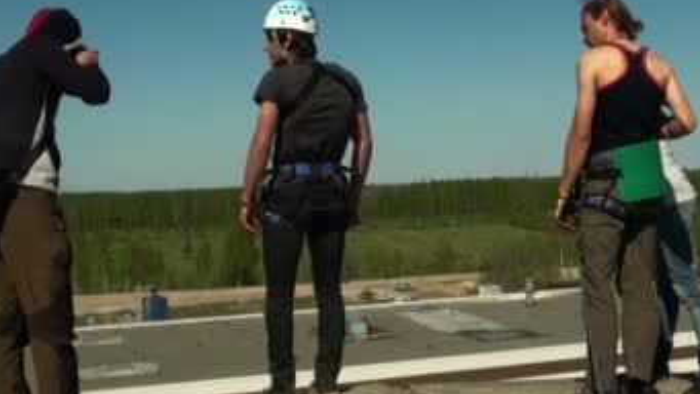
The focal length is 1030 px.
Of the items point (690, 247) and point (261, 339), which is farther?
point (261, 339)

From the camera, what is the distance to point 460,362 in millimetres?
7042

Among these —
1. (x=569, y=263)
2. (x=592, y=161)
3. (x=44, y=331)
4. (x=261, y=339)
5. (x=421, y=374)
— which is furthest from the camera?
(x=569, y=263)

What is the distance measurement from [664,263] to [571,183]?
0.87 meters

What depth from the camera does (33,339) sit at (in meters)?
3.29

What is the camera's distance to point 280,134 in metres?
4.13

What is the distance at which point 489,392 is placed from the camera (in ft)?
14.9

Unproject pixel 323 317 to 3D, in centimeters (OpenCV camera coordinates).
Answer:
(-11, 50, 432)

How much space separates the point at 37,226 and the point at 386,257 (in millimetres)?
20652

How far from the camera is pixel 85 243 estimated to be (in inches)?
953

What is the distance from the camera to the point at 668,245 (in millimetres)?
4541

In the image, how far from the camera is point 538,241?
25313 millimetres

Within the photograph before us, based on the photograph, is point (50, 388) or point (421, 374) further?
point (421, 374)

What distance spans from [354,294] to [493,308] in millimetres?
6093

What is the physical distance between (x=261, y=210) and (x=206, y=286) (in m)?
16.4

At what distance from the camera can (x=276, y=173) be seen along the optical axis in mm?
4146

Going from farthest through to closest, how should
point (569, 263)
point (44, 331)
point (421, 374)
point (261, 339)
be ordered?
1. point (569, 263)
2. point (261, 339)
3. point (421, 374)
4. point (44, 331)

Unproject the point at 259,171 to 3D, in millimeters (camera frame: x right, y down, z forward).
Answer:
(-356, -100, 4084)

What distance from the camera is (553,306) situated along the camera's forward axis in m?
9.63

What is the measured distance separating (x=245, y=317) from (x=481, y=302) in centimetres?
232

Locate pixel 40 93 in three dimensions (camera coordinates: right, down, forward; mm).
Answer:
(-984, -328, 3292)

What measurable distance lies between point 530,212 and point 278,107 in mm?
38141

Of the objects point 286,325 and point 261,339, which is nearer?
point 286,325
